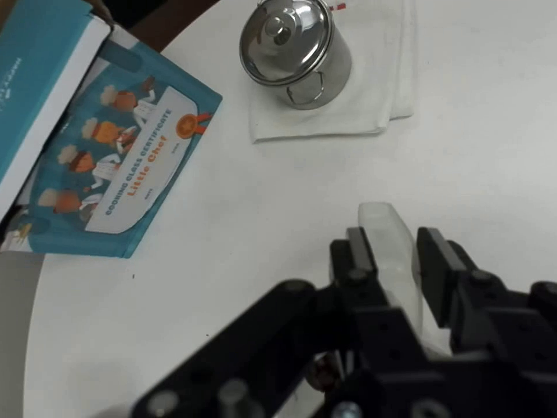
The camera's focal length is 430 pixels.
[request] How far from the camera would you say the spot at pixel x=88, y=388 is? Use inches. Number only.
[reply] 20.7
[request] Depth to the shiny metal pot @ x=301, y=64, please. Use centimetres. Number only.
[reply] 38.6
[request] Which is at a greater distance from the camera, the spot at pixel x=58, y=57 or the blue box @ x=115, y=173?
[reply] blue box @ x=115, y=173
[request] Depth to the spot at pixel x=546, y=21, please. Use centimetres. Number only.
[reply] 37.0
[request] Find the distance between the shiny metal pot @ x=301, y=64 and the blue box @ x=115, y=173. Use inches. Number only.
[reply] 8.8
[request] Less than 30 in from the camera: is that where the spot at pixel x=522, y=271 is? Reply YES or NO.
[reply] YES
